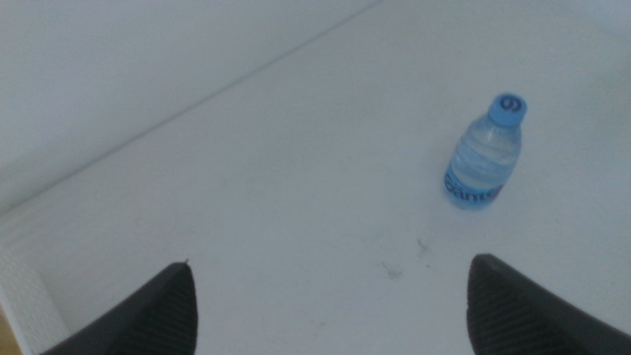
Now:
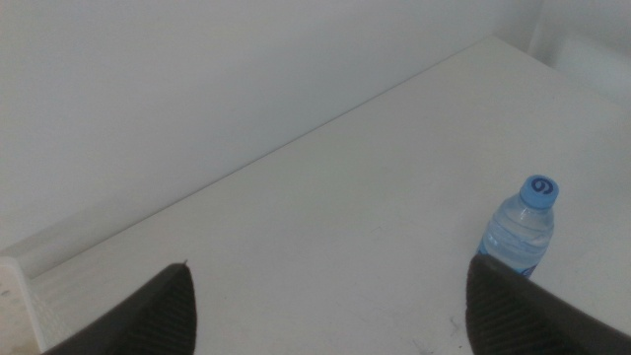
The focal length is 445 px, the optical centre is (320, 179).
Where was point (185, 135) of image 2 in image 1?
[138, 62]
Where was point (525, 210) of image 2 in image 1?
[492, 130]
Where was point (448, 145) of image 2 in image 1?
[418, 68]
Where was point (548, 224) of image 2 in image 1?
[516, 143]
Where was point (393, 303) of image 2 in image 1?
[363, 228]
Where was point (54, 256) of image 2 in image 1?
[10, 196]
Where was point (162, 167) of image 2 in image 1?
[116, 98]
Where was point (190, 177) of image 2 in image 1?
[149, 109]
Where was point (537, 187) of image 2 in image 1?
[506, 106]
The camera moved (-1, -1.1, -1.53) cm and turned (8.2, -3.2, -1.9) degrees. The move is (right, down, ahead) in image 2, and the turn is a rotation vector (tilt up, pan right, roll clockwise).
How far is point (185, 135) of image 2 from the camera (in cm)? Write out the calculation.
Same point in image 1: (138, 62)
Lens distortion: small
Corrected for the turn = (138, 62) rotated by (-8.2, 3.2, 1.9) degrees = (174, 124)
Disparity in x = 174 - 185 = -11 px
Pixels from centre = 174 - 320 = -146 px
Depth = (focal length × move right - pixels from centre × move ahead) / disparity = (445 × (-1) - (-146) × (-1.53)) / (-11) = (-445 - 223.38) / (-11) = -668.38 / (-11) = 60.8 cm
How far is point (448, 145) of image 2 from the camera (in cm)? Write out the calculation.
Same point in image 1: (418, 68)
Lens distortion: small
Corrected for the turn = (418, 68) rotated by (-8.2, 3.2, 1.9) degrees = (444, 136)
Disparity in y = 136 - 145 = -9 px, too small to triangulate
Depth ≈ 69.3 cm
